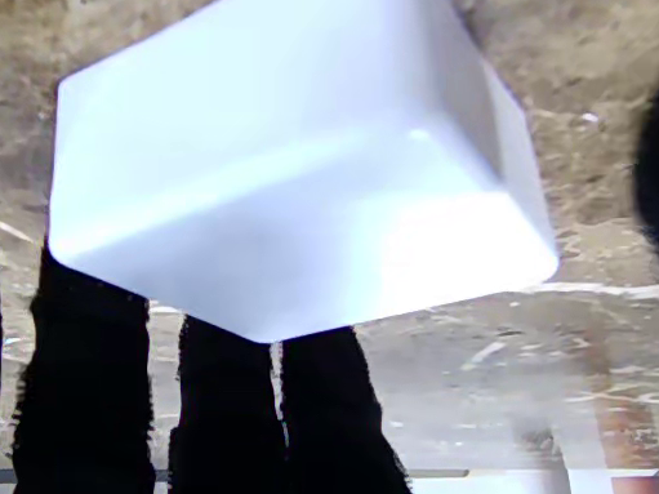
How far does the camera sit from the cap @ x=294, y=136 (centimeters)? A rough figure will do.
8cm
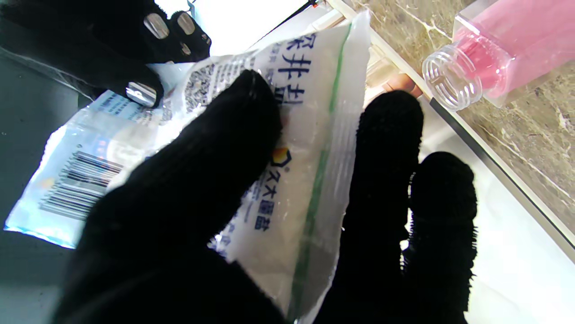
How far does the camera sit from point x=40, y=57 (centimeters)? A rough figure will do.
14cm
